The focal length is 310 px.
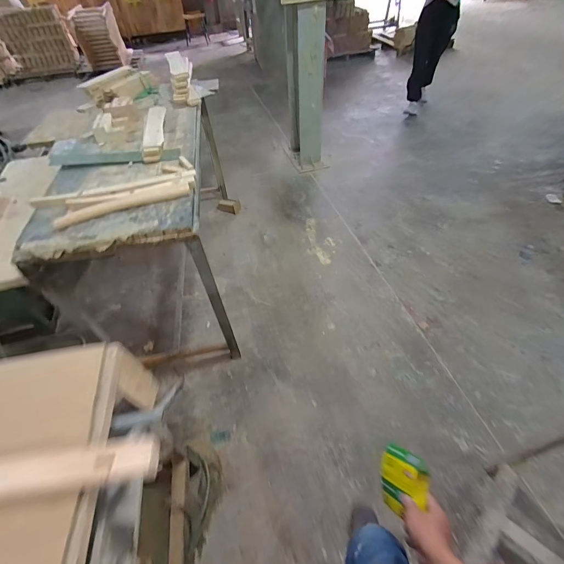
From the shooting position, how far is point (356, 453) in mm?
1330

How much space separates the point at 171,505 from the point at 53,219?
1.061 metres

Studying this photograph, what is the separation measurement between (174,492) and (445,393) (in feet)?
4.044

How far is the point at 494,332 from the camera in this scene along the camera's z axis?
5.446 ft

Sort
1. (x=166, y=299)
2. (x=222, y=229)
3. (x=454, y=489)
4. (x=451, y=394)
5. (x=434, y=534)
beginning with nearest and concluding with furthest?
(x=434, y=534) → (x=454, y=489) → (x=451, y=394) → (x=166, y=299) → (x=222, y=229)

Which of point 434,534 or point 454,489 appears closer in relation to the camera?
point 434,534

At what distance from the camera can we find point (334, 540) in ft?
3.791

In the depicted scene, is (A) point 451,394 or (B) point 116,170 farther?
(A) point 451,394

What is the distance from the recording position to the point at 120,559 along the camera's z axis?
48.4 centimetres

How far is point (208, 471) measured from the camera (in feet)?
4.305

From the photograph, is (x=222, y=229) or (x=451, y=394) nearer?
(x=451, y=394)

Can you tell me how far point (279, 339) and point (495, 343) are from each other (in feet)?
3.684

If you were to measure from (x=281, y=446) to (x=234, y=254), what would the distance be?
128.0 cm

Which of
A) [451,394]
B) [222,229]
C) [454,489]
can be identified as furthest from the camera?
[222,229]

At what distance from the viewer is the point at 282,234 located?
2290 millimetres

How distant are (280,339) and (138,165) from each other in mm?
1097

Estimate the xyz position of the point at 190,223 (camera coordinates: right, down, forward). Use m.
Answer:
(-0.305, -0.197, 1.041)

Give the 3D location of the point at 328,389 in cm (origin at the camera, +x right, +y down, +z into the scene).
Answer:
(22.7, 52.7, 152.4)

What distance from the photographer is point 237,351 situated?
159.8cm

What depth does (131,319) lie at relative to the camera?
1.908 m

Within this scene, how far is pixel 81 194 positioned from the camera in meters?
1.098

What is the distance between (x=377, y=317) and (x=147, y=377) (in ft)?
4.482

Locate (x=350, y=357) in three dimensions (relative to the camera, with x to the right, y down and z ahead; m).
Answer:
(0.361, 0.398, 1.635)
